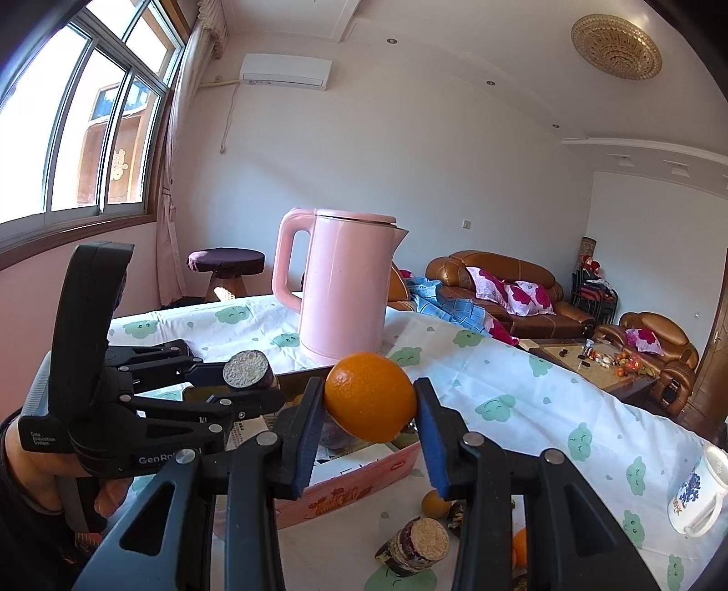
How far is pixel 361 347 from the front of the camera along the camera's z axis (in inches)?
16.67

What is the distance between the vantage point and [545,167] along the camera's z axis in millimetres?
2813

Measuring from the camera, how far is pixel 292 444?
0.077 meters

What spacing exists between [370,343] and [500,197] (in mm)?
3158

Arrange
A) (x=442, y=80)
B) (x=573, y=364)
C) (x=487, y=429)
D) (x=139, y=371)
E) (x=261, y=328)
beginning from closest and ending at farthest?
(x=139, y=371)
(x=487, y=429)
(x=261, y=328)
(x=573, y=364)
(x=442, y=80)

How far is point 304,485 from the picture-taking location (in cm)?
7.2

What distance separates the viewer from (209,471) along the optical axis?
6.3cm

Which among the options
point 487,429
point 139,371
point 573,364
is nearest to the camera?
point 139,371

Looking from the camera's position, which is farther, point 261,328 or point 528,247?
point 528,247

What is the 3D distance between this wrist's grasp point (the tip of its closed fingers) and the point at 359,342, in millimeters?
290

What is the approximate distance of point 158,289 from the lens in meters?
1.833

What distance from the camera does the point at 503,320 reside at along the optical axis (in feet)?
6.950

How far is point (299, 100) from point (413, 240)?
178.3cm

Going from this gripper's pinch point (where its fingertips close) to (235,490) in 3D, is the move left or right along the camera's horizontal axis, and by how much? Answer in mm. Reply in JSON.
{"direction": "left", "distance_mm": 34}

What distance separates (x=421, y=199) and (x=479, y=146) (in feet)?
3.302

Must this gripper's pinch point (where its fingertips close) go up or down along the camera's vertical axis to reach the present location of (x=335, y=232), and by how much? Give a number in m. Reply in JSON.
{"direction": "up", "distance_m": 0.148}

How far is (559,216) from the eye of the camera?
3.128m

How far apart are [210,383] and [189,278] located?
2.429 meters

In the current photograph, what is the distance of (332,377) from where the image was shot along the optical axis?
11.2cm

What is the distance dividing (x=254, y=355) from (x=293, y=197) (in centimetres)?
238.9

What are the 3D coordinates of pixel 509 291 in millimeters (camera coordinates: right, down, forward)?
(1381, -215, 2472)

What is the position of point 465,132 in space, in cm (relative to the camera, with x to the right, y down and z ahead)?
(105.9, -195.5, 241.8)

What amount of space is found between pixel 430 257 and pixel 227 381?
2.819 m

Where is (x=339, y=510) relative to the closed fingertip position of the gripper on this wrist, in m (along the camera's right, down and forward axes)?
(-0.025, 0.130, 0.063)

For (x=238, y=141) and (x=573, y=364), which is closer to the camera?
(x=573, y=364)

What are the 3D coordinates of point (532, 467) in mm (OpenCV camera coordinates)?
(50, 46, 64)
